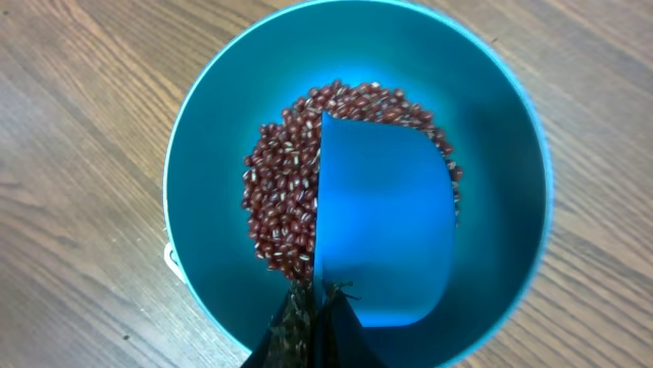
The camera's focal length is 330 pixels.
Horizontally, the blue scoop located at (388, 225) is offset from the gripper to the right.
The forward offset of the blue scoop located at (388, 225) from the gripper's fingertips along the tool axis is 1.6 centimeters.
